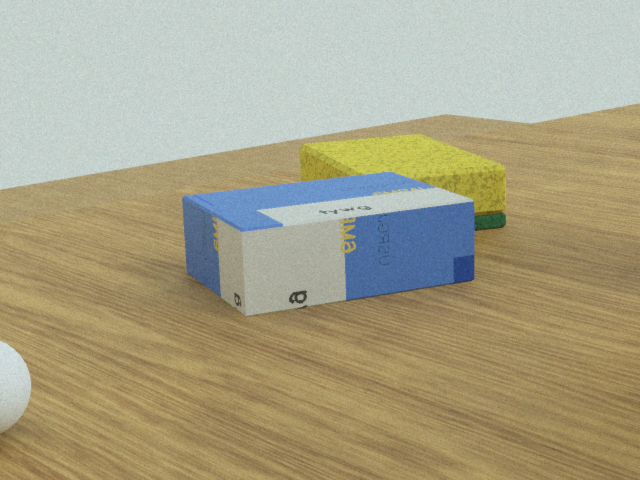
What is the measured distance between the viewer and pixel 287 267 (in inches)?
15.67

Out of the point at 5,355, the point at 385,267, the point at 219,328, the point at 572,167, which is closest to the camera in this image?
the point at 5,355

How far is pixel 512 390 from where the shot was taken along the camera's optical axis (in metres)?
0.325

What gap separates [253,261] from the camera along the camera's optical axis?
39.3 centimetres

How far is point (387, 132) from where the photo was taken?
20.742ft

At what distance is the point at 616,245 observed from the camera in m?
0.470

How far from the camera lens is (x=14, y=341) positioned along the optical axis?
38.1 centimetres

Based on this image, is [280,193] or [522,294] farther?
[280,193]

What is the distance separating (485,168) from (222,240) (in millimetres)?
137

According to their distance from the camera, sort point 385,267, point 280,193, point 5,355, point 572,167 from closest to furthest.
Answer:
point 5,355
point 385,267
point 280,193
point 572,167

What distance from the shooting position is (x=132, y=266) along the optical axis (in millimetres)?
466

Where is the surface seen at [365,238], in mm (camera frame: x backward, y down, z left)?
(-407, -1, -15)

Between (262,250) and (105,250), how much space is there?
0.393ft

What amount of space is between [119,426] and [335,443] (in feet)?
0.186

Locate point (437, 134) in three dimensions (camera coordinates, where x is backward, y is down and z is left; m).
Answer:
(-6.199, -0.534, -0.595)

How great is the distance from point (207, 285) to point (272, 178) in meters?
0.206

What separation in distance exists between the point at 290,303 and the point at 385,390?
8.0cm

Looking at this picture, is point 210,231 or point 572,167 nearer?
point 210,231

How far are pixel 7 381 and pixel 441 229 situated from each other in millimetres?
173

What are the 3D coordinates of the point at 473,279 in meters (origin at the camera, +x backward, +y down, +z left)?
(-0.428, 0.014, -0.054)

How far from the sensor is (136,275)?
1.485 feet

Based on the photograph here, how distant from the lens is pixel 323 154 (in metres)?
0.539

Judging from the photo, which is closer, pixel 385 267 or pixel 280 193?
pixel 385 267
